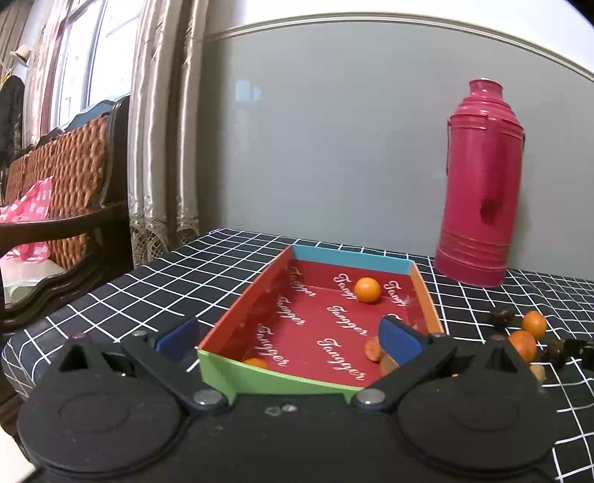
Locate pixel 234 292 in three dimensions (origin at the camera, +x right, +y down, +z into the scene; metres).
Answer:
(-0.075, 0.053, 0.358)

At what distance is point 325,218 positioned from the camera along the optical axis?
2.004 ft

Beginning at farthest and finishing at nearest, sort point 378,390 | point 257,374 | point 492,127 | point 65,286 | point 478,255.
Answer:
point 65,286 > point 478,255 > point 492,127 > point 257,374 > point 378,390

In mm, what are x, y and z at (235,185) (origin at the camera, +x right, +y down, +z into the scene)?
(-138, -165, 669)

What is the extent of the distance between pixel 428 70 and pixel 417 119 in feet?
0.402

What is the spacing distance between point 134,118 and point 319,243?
0.536m

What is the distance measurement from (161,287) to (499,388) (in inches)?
15.24

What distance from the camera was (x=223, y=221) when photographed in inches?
27.84

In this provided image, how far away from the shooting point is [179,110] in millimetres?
555

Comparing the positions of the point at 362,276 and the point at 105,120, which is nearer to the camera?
the point at 362,276

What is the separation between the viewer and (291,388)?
0.470 feet

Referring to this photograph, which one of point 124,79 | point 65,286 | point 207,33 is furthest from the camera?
point 124,79

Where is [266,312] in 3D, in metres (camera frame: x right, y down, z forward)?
(-0.026, 0.065, 0.290)

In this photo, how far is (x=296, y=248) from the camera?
36.8 centimetres

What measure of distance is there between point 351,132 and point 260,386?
53.3cm

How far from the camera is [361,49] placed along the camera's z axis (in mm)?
475

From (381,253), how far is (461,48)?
1.652 ft

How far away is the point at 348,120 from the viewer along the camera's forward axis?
0.535m

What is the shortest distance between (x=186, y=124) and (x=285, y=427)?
0.664 m

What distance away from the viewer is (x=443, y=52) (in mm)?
411

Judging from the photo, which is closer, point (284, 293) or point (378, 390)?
point (378, 390)

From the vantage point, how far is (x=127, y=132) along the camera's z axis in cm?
56.7
